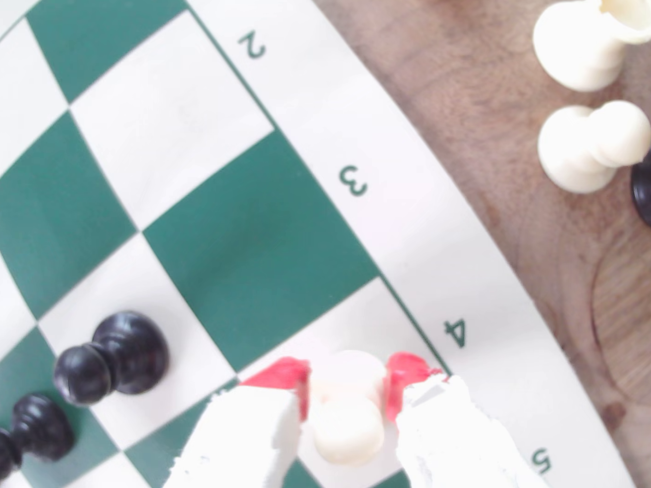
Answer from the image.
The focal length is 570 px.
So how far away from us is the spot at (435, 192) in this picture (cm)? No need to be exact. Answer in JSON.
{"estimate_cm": 11}
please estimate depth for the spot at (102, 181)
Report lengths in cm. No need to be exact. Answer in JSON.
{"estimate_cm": 11}
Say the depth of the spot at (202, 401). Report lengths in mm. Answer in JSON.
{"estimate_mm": 114}
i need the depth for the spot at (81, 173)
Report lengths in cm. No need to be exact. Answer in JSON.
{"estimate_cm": 12}
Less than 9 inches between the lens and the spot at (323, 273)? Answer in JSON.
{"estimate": true}
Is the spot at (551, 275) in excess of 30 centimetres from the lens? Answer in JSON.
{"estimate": false}
